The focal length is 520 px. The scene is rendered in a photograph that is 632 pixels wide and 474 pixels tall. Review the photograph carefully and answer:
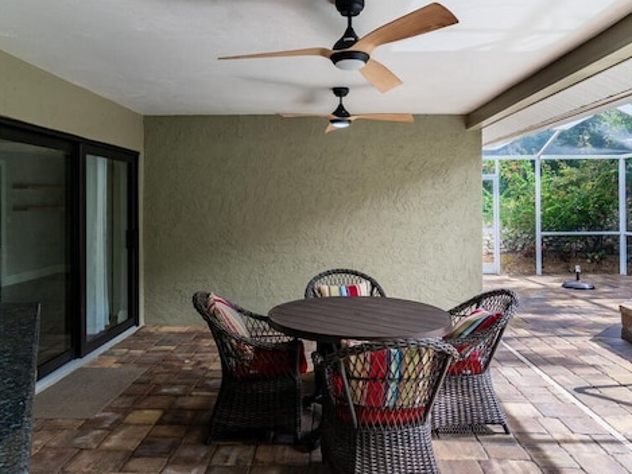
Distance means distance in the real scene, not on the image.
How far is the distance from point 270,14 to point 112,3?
80 centimetres

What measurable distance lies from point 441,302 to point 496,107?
228 centimetres

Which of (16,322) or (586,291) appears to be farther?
(586,291)

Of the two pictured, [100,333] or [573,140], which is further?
[573,140]

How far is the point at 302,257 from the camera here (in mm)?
6020

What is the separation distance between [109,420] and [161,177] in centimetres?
329

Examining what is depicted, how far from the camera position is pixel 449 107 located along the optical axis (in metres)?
5.48

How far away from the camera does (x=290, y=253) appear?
6.02 metres

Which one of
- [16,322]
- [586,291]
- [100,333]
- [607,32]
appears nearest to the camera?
[16,322]

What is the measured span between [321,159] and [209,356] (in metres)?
2.49

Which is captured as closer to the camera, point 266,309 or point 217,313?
point 217,313

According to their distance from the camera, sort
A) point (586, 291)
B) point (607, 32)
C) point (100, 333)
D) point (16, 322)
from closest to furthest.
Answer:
1. point (16, 322)
2. point (607, 32)
3. point (100, 333)
4. point (586, 291)

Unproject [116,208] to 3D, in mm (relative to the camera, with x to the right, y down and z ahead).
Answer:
(-2110, -311, 5571)

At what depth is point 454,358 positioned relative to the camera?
2.25 metres

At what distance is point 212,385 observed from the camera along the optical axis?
13.2 feet

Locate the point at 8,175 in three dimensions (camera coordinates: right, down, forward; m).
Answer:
(-2.20, -0.44, 3.79)

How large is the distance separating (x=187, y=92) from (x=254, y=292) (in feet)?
7.89

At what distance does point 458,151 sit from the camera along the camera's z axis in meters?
5.89

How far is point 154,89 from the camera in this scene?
465 centimetres

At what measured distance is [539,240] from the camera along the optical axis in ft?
32.3

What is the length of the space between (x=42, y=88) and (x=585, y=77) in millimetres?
3932

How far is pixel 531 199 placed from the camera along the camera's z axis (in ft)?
32.9

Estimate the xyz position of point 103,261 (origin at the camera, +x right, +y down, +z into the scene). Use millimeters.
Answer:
(-2110, 243, 5240)
